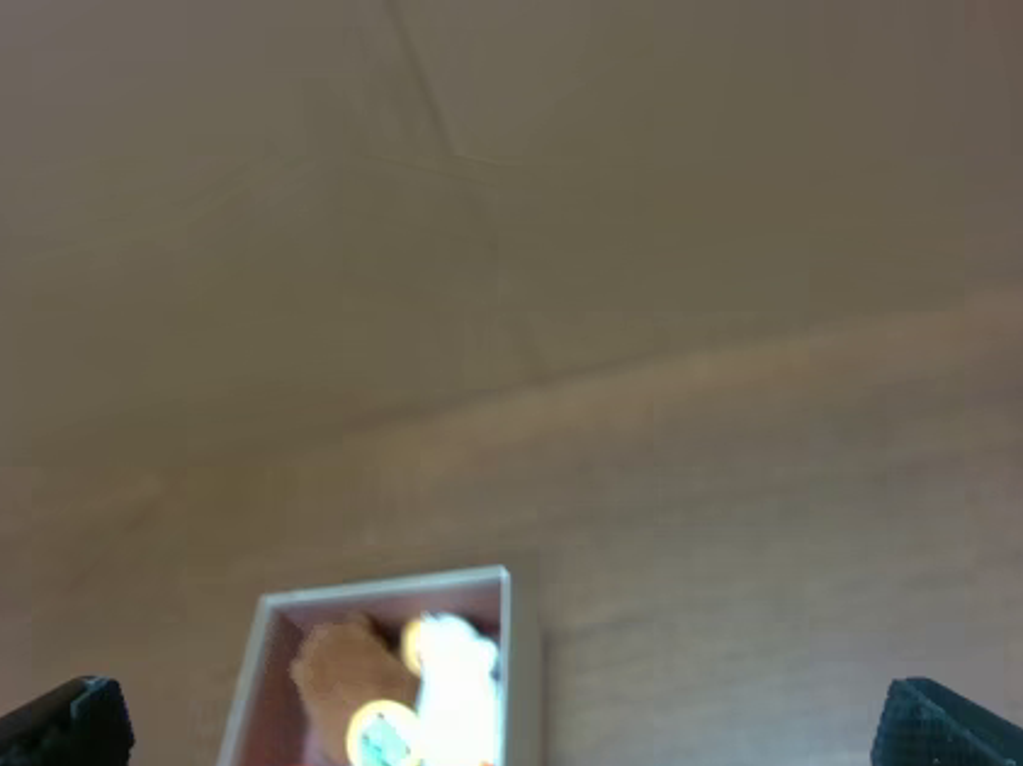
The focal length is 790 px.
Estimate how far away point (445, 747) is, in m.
0.49
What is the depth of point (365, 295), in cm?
67.9
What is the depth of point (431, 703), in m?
0.51
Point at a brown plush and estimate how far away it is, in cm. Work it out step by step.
Location: (348, 672)
Opposite edges: (310, 714), (388, 649)
Apparent size = sqrt((388 - 310)^2 + (714 - 649)^2) = 102 px
Actual size ≈ 6.7 cm
Depth = focal length * actual size / apparent size = 790 * 6.7 / 102 = 51.9 cm
